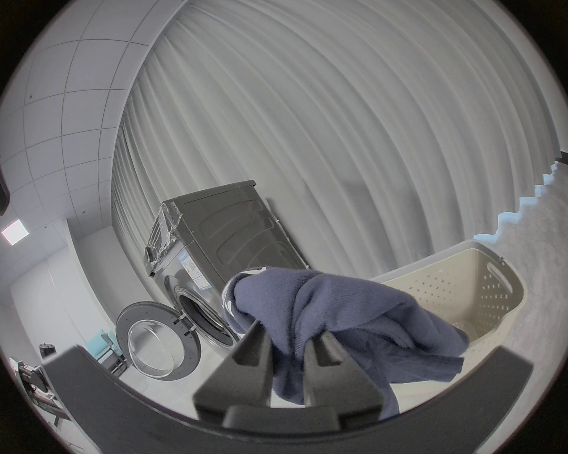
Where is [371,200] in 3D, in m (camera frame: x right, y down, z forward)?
(0.385, -0.117, 0.625)

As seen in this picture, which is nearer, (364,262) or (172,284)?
(172,284)

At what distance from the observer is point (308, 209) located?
782mm

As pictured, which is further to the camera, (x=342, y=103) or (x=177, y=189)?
(x=177, y=189)

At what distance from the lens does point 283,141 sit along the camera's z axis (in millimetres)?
658

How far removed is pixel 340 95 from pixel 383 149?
11.73 inches

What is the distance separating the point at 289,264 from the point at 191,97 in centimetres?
125.8

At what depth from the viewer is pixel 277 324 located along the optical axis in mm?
67

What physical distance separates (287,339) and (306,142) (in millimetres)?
772

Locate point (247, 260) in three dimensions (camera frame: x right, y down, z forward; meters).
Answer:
(-0.111, 0.101, 0.441)

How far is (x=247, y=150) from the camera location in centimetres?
75.5

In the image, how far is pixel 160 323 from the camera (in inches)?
20.35

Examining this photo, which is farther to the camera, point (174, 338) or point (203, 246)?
point (174, 338)

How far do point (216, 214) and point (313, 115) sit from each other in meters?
0.586

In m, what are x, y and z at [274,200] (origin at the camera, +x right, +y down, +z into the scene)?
(-0.056, -0.135, 0.790)

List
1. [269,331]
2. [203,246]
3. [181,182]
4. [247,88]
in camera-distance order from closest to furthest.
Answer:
[269,331], [203,246], [247,88], [181,182]

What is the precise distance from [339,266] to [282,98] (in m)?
0.923

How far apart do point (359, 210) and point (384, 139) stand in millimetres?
343

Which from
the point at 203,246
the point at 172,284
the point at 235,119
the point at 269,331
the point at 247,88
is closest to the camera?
the point at 269,331

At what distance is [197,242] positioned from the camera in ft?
1.121

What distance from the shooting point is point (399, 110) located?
43.6 cm

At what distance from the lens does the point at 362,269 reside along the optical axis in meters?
0.760

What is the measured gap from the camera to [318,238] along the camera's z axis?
0.818 meters
